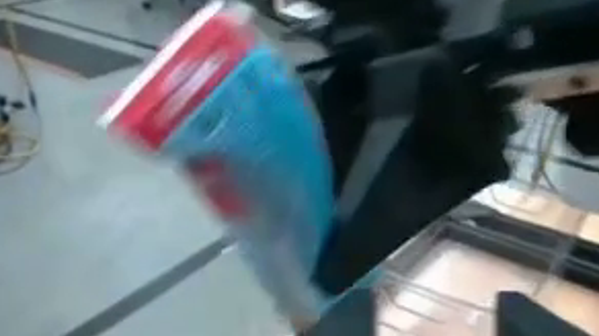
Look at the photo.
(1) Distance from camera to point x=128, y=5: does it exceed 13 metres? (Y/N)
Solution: N
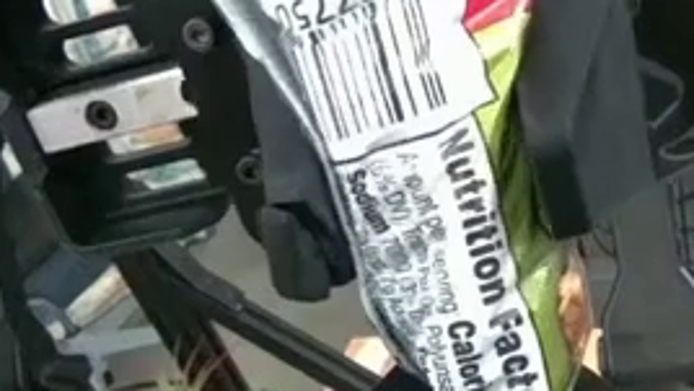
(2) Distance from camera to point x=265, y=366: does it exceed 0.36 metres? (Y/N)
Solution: Y
